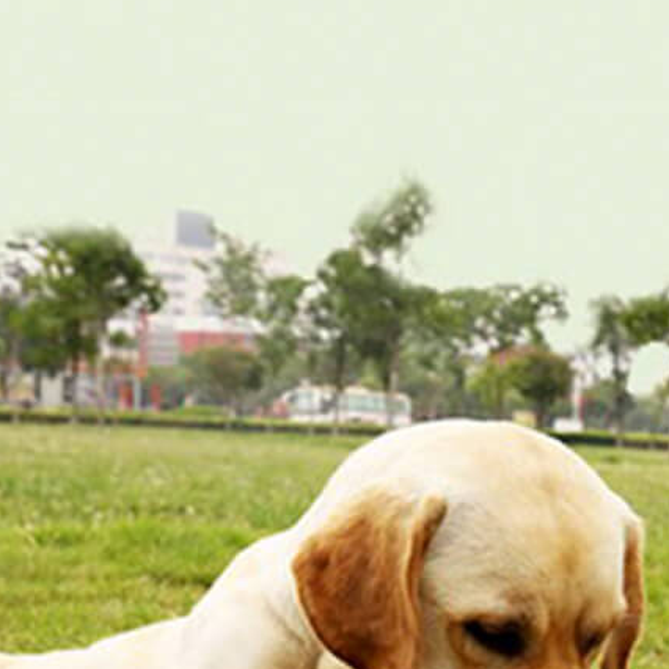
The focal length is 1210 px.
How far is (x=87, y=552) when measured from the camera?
8.04m

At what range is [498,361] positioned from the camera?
197ft

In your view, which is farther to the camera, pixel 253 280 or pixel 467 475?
pixel 253 280

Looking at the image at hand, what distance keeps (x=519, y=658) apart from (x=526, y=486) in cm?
37

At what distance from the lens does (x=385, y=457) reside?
112 inches

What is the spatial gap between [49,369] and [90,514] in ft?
195

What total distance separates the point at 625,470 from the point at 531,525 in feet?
76.3

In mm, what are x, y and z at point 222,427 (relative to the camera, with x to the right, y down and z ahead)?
(-5535, 4800, 62074)

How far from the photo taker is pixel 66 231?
54.8m

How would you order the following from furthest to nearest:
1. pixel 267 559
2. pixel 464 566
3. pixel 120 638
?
pixel 120 638
pixel 267 559
pixel 464 566

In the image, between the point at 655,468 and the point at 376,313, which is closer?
the point at 655,468

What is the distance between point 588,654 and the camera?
2515 mm

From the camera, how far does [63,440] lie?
32.5m

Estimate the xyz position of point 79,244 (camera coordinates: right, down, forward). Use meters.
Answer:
(-10.57, -3.69, 53.35)

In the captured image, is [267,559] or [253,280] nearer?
[267,559]

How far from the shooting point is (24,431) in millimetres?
43462

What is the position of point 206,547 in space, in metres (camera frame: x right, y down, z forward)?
(-0.85, 1.45, 8.25)

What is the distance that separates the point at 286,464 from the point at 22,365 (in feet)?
180

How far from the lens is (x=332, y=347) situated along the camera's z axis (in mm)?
62147

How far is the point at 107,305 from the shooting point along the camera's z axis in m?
54.4

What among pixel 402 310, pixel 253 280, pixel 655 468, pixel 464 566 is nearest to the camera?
pixel 464 566

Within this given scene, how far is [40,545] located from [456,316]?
52056mm

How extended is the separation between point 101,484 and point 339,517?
1100 centimetres
